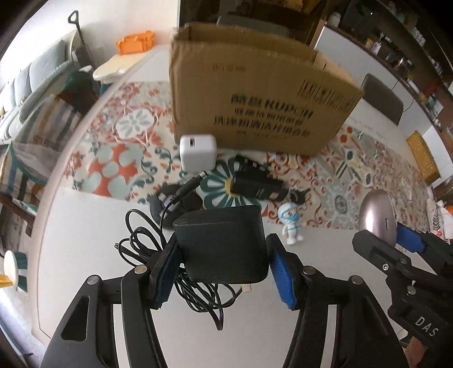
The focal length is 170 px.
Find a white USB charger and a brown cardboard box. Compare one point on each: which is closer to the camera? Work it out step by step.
White USB charger: pixel (197, 148), depth: about 19.7 cm
Brown cardboard box: pixel (250, 88), depth: about 15.9 cm
Comparison: 15.9 < 19.7
Closer to the camera: brown cardboard box
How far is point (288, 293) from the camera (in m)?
0.068
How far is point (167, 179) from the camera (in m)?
0.224
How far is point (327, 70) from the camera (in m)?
0.197
